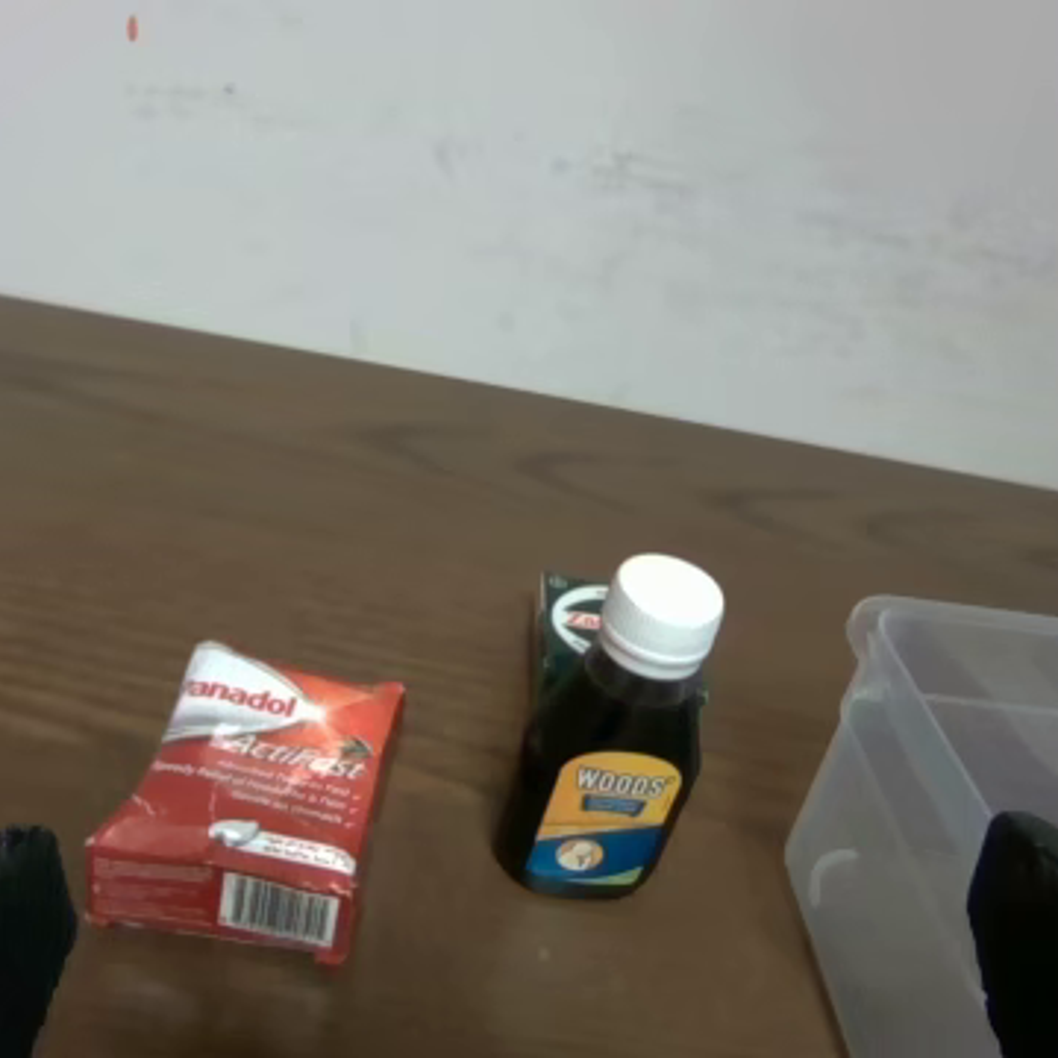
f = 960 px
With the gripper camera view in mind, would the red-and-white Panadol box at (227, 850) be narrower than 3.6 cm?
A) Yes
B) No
B
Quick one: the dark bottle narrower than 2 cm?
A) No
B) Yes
A
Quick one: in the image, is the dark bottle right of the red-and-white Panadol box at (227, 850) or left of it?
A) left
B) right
B
